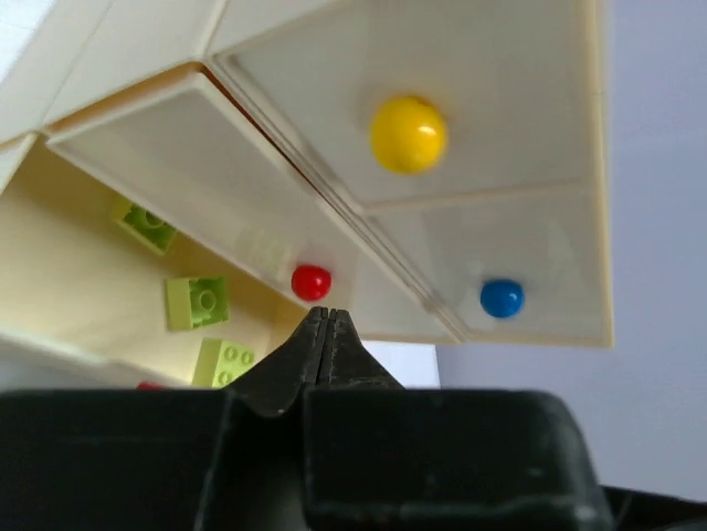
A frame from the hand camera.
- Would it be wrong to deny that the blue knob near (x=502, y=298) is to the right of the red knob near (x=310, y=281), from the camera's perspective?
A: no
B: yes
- B
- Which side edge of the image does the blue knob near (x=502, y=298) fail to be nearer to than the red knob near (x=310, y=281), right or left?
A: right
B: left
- B
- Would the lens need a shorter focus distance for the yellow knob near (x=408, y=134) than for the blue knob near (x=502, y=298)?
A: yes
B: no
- A
